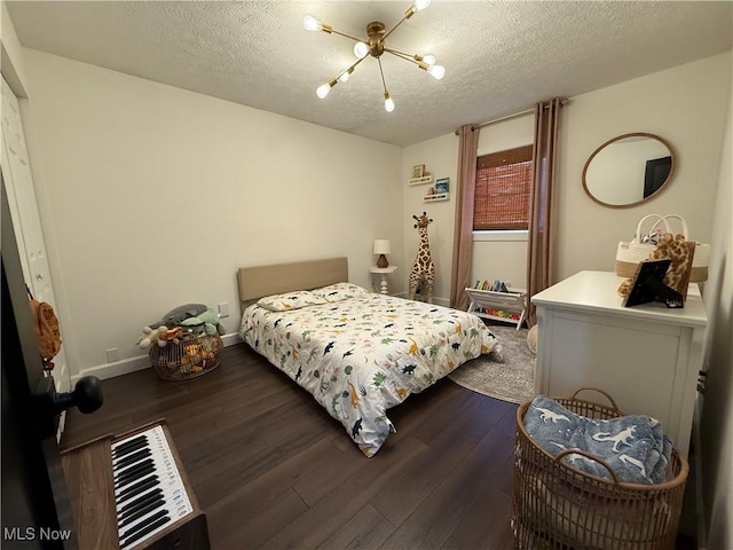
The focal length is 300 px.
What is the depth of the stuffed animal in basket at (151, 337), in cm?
232.2
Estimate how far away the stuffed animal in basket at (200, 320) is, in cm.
253.1
